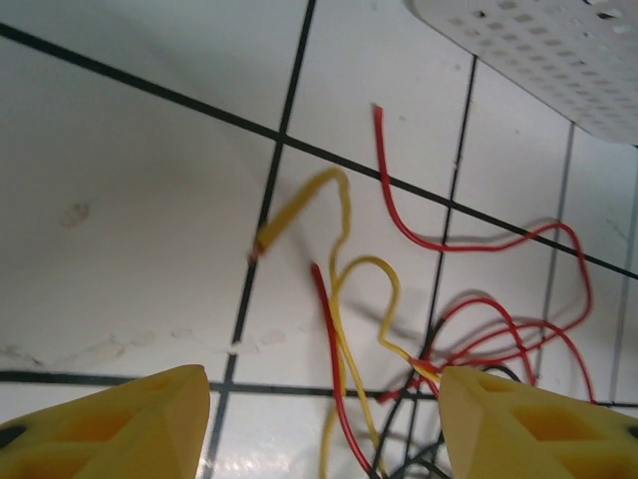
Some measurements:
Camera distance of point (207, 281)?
Approx. 14.6 cm.
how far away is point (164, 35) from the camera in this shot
Approx. 13.7 cm.
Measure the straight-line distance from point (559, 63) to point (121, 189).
Approx. 19.8 cm.
